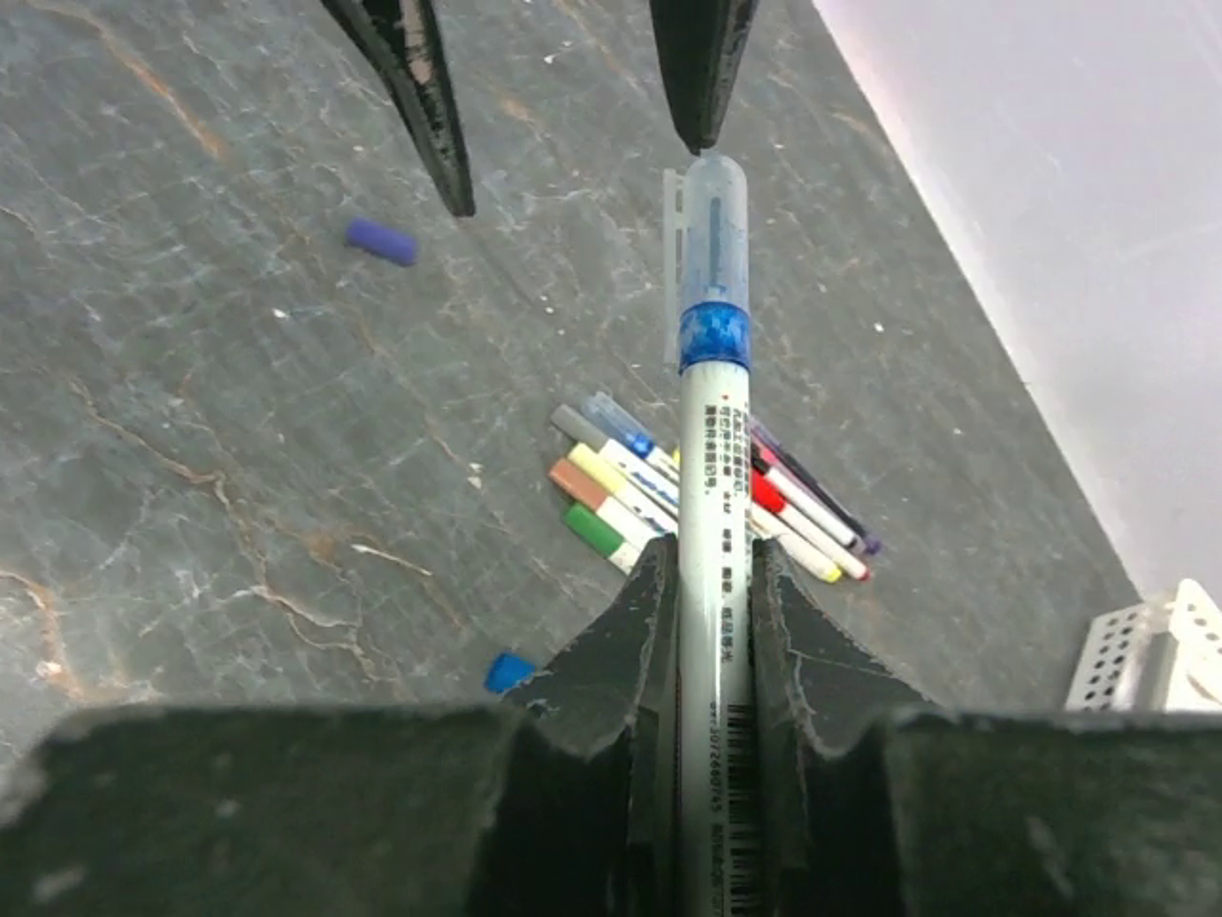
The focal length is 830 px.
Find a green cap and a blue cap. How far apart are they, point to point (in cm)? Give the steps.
Green cap: pixel (589, 526), depth ≈ 40.0 cm
Blue cap: pixel (606, 415), depth ≈ 42.9 cm
Offset in the image plane ≈ 5.5 cm
Depth offset = 42.9 - 40.0 = 2.9 cm
Total distance = √(offset in the image plane² + depth offset²) = √(5.5² + 2.9²) = 6.2 cm
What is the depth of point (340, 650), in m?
0.323
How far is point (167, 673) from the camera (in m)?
0.288
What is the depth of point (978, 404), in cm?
65.2
